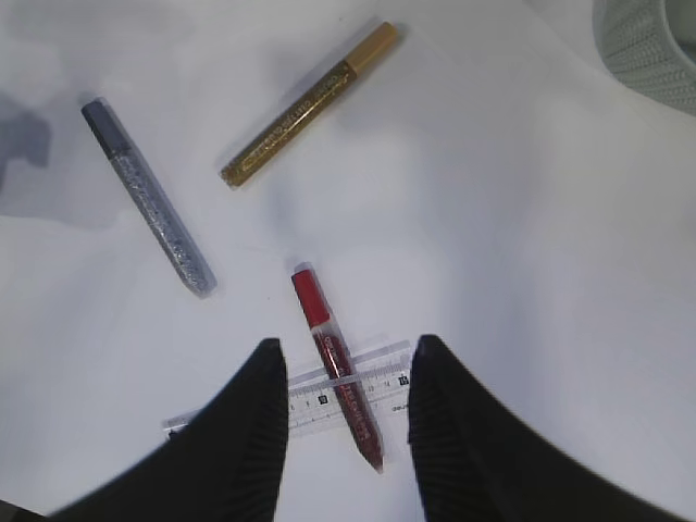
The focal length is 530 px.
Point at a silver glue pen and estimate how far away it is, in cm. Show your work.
Location: (148, 196)
Endpoints: (91, 102), (207, 294)
Apparent size = sqrt((207 - 91)^2 + (294 - 102)^2) = 224 px
Physical size ≈ 13.0 cm
Distance from the camera = focal length * physical size / apparent size = 530 * 13.0 / 224 = 30.8 cm
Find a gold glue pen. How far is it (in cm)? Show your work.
Location: (373, 48)
Endpoints: (226, 182), (395, 27)
Apparent size = sqrt((395 - 226)^2 + (182 - 27)^2) = 229 px
Physical size ≈ 13.1 cm
Distance from the camera = focal length * physical size / apparent size = 530 * 13.1 / 229 = 30.3 cm
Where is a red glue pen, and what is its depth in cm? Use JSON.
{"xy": [320, 320], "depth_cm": 31.8}
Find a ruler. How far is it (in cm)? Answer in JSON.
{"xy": [383, 369], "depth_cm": 31.6}
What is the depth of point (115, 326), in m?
0.34
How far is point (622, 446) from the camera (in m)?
0.33
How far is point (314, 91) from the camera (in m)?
0.31
